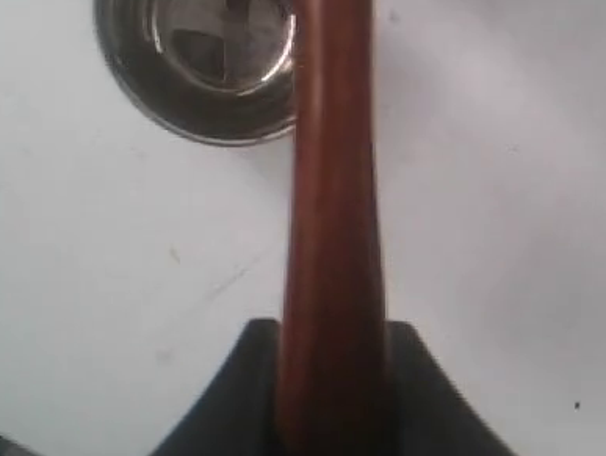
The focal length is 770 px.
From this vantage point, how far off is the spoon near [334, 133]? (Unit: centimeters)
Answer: Close to 9.5 centimeters.
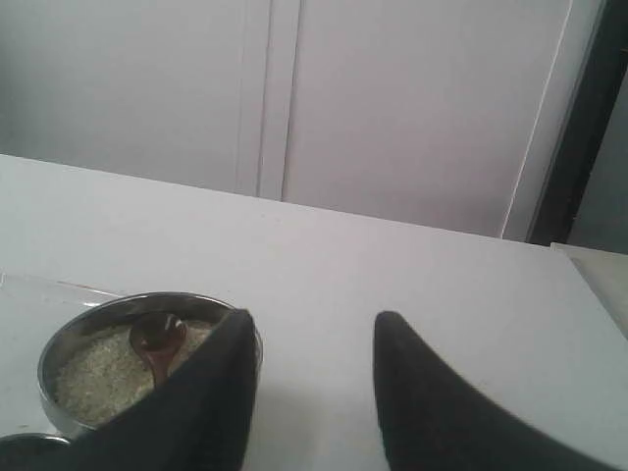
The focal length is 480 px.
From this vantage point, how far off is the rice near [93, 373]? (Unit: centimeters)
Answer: Close to 32.4 centimeters.
